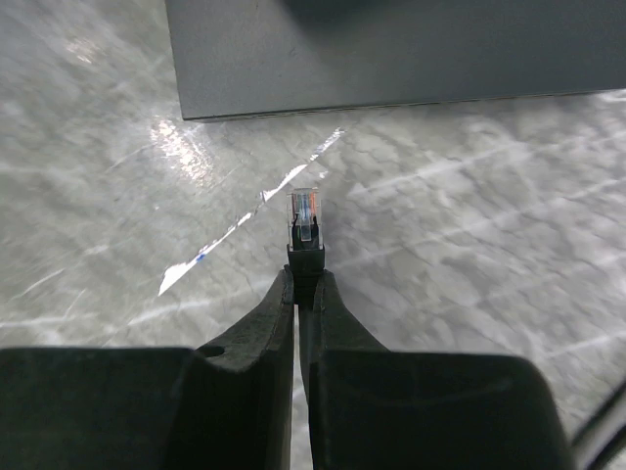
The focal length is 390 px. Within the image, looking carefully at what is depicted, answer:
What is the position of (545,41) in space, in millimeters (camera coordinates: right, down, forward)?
(75, -64, 127)

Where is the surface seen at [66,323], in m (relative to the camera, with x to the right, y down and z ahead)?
(-0.117, 0.042, 0.176)

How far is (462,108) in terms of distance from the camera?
0.16 m

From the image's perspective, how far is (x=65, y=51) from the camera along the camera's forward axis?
14.8 centimetres

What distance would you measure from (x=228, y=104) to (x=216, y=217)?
5.2cm

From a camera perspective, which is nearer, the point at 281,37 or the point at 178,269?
the point at 281,37

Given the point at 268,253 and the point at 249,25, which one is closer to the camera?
the point at 249,25

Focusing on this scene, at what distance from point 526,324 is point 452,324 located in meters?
0.04

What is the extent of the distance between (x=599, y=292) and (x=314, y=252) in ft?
0.46

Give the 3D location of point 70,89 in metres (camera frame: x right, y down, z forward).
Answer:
(-0.099, -0.057, 0.152)

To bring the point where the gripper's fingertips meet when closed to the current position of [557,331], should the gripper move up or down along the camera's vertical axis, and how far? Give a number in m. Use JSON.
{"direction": "down", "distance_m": 0.028}

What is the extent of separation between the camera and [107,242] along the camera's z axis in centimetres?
16.7

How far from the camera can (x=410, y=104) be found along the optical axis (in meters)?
0.13

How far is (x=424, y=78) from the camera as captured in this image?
0.423 ft

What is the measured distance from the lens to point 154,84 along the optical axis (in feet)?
0.50

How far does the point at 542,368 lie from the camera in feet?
0.61

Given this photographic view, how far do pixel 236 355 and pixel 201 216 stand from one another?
105mm

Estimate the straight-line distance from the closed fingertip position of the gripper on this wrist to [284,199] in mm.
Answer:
37

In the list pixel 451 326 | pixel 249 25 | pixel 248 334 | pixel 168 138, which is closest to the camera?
pixel 248 334

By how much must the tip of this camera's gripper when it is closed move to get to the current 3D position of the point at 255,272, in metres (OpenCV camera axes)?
(-0.023, -0.001, 0.022)

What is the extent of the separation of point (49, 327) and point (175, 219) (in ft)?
0.27

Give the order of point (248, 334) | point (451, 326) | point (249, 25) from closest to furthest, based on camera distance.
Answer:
point (248, 334)
point (249, 25)
point (451, 326)

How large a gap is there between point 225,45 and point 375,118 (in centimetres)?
6.3

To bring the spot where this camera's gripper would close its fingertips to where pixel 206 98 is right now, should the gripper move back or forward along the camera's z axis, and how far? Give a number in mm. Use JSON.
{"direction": "back", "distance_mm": 19}

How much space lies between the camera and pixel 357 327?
0.09 m

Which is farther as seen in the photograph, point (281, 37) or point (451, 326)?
point (451, 326)

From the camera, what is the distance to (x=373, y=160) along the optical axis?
16.1cm
